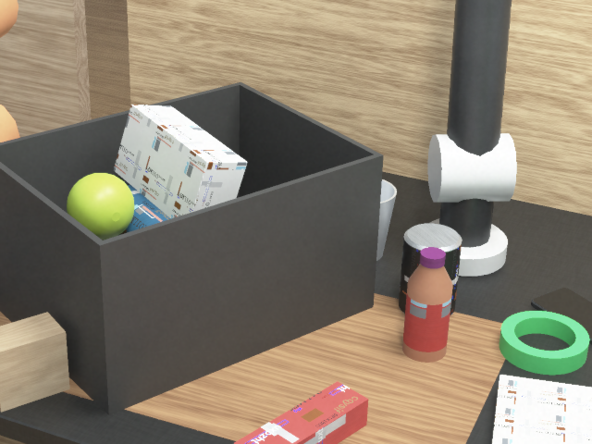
How far does the camera sit from the box at pixel (176,161)?
Answer: 146 cm
For point (239,147) and point (260,254), which is farther from the camera?
Answer: Point (239,147)
Q: distance between point (30,297) and point (514,438)?
Answer: 60 cm
Estimate the distance from the camera to the bottle at pixel (427,308).
Answer: 146 cm
Camera distance of point (440,287)?
Answer: 145 cm
How long would a straight line from the box at pixel (176,161) to the bottle at pixel (427,308) be?
Answer: 35 cm
